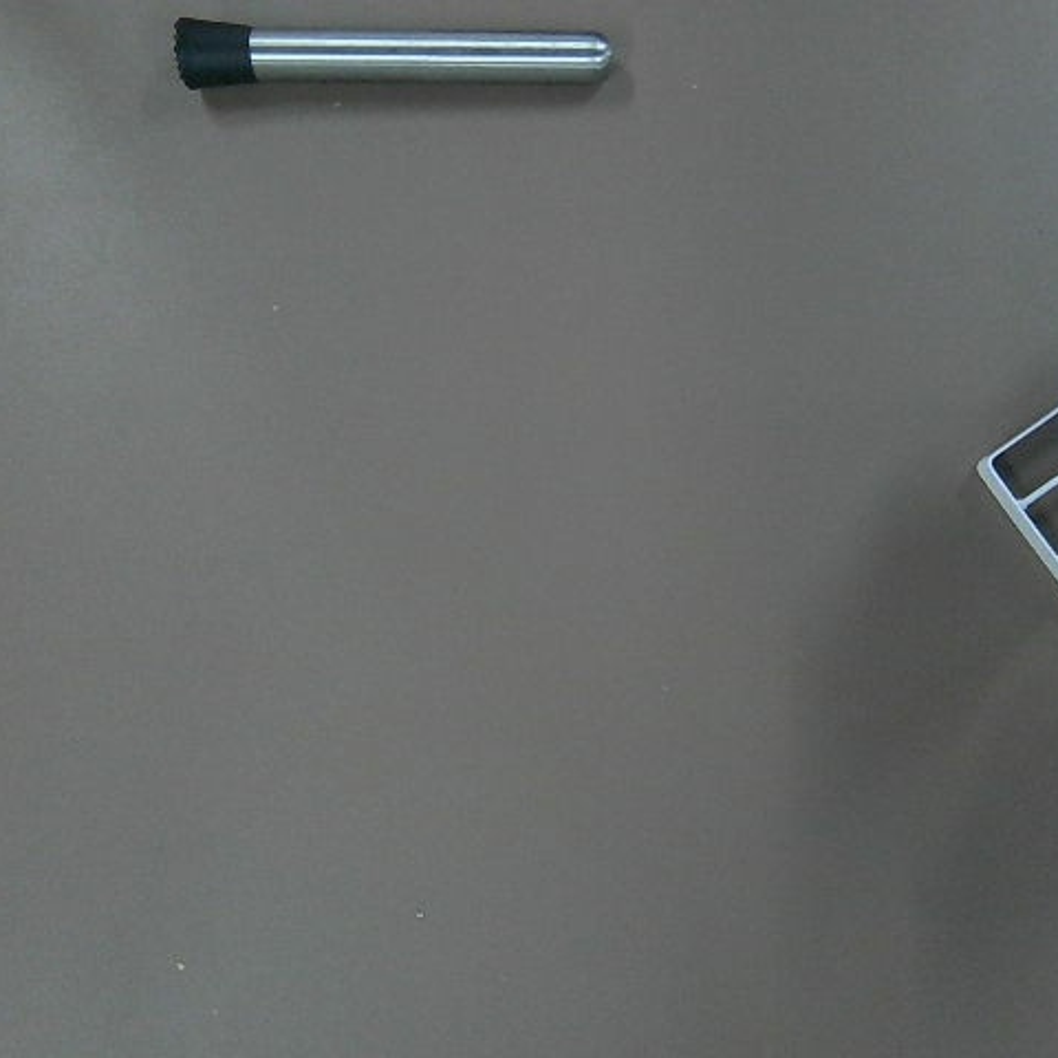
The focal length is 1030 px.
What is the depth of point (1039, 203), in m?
0.50
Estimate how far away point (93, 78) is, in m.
0.50
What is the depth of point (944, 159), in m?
0.51
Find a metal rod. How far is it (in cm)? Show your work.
Pixel: (404, 51)
Edges: (175, 54), (611, 68)
Span in the image = √((611 − 175)² + (68 − 54)²) = 436 px
True span ≈ 20.6 cm
Depth = focal length × true span ÷ span in the image = 1030 × 20.6 ÷ 436 = 48.7 cm
